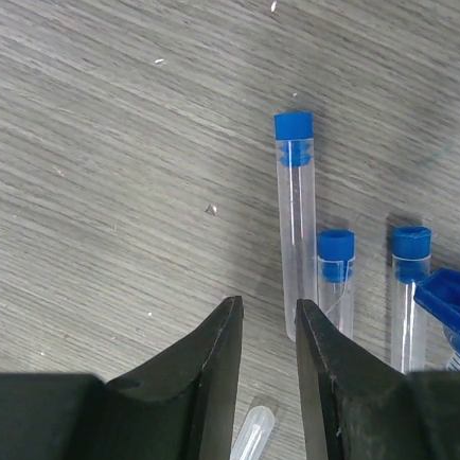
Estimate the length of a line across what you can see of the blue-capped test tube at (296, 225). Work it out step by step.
Physical size ≈ 1.3 cm
Edge pixels: (280, 226), (315, 225)
Apparent size = √((315 − 280)² + (226 − 225)²) = 35 px
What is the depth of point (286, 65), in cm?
13.9
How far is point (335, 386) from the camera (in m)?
0.07
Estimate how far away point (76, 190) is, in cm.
15.9
